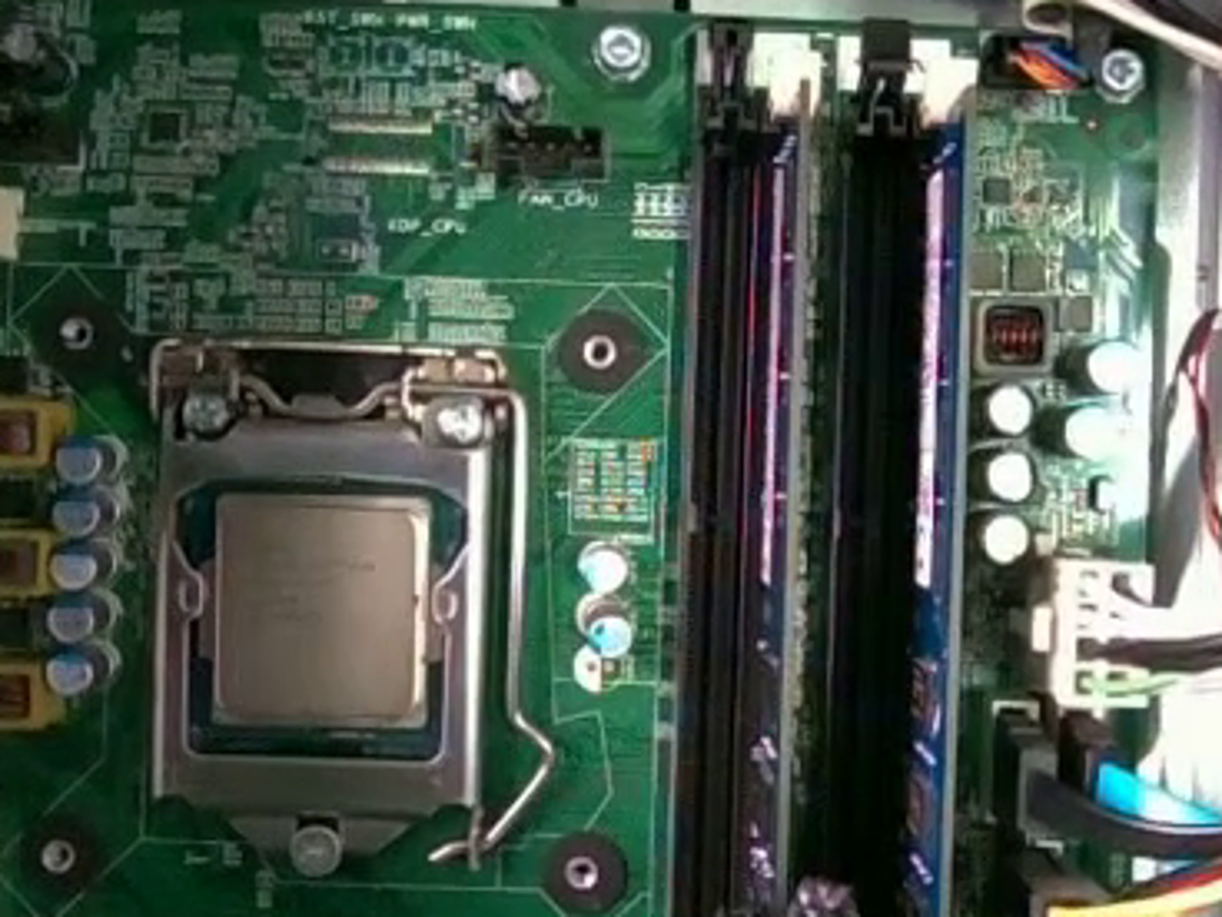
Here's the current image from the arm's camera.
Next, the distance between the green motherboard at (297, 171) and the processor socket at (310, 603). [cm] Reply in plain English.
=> About 6.2 centimeters, straight-line.
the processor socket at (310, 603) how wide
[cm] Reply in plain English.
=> Approximately 3.0 centimeters.
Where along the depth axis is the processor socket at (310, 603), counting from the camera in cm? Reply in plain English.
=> 18.3 centimeters or so.
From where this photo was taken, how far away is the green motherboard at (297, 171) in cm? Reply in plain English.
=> Roughly 18.9 centimeters.
